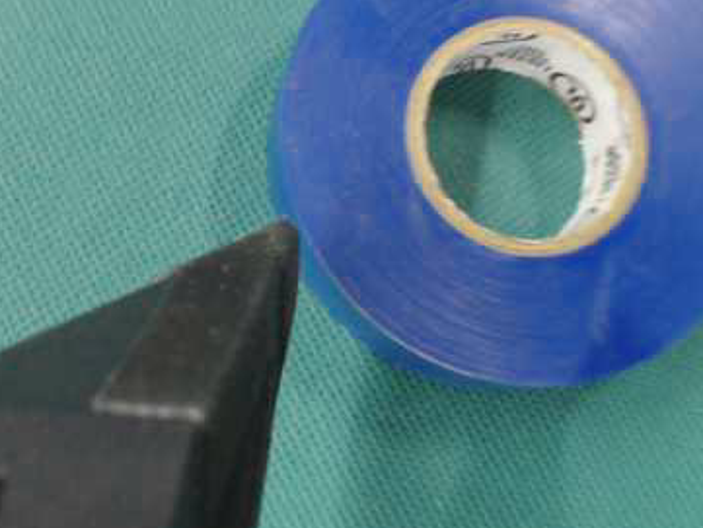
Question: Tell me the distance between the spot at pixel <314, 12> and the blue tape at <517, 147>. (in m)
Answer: Around 0.046 m, point to point.

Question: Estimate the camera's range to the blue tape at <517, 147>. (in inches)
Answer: Close to 8.0 in.

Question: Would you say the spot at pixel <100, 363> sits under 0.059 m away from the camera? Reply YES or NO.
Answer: NO

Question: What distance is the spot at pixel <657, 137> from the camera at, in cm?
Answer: The depth is 18.9 cm.

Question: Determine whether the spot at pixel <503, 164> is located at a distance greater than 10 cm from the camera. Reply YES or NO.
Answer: YES

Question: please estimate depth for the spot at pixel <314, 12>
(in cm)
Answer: 17.6 cm or so.

